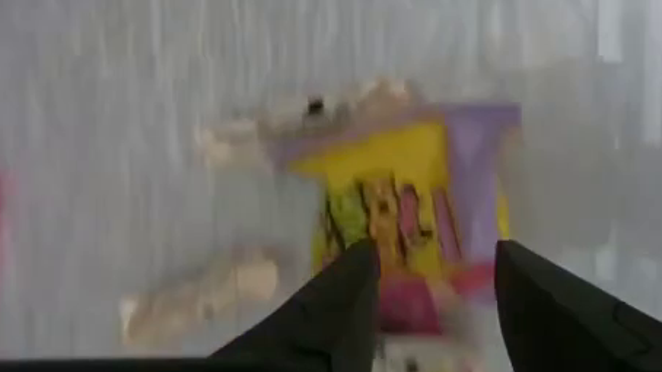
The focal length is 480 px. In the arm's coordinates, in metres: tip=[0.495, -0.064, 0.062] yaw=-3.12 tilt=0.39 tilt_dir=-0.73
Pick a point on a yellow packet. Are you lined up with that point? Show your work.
Yellow packet: pixel (392, 209)
Where the gripper would land: (466, 227)
Error right in the picture ≈ -0.024 m
Error up in the picture ≈ 0.006 m
Picture right, in the arm's axes = (cos(yaw), sin(yaw)) = (cos(-3.12), sin(-3.12)) = (-1.000, -0.022)
Picture up, in the arm's axes = (-sin(yaw), cos(yaw)) = (0.022, -1.000)
Move = error right * picture right + error up * picture up = -0.024 * (-1.000, -0.022) + 0.006 * (0.022, -1.000) = (0.024, -0.005) m
Target = tip + move = (0.495, -0.064) + (0.024, -0.005) = (0.519, -0.069) m
Distance to move = sqrt(0.024^2 + (-0.005)^2) = 0.025 m
Lined up (within 0.02 m)? 0.025 >= 0.02, so no
